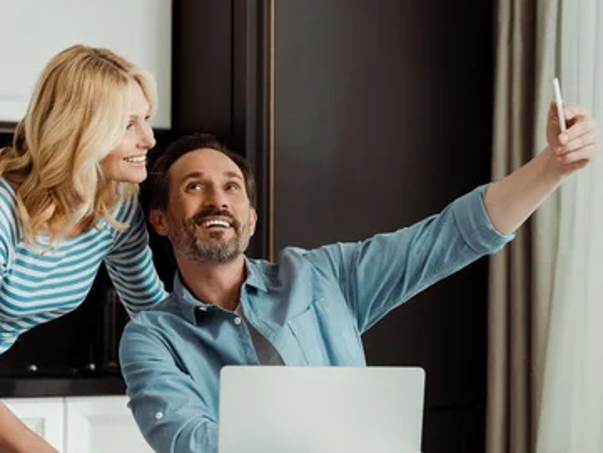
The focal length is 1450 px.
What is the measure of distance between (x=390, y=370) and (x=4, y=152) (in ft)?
2.91

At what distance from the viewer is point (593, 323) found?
3384mm

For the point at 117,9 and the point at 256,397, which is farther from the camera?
the point at 117,9

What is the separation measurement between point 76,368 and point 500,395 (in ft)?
3.85

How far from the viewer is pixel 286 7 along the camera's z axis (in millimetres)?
3595

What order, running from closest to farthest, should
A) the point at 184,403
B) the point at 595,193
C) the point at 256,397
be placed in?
the point at 256,397
the point at 184,403
the point at 595,193

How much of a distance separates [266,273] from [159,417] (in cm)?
39

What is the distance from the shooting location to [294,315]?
89.5 inches

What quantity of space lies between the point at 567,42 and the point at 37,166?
5.68 feet

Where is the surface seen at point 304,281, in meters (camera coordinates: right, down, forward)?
(0.01, 0.09, 2.33)

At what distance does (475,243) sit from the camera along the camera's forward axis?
7.61 feet

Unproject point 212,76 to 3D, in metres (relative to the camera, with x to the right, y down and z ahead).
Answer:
(-0.22, -0.38, 3.66)

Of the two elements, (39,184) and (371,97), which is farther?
(371,97)

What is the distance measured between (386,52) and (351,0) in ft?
0.53

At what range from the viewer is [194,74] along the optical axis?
3.75m

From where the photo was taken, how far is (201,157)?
2.41 metres

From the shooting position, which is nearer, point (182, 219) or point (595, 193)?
point (182, 219)

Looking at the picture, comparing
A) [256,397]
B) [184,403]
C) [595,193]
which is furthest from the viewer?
[595,193]

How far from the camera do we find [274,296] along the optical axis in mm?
2304

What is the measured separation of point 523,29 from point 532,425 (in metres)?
1.00

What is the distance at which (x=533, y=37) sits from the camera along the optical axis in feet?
12.2

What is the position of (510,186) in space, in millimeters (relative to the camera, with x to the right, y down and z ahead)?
(320, -61, 2236)

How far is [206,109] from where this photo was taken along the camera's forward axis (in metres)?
3.70
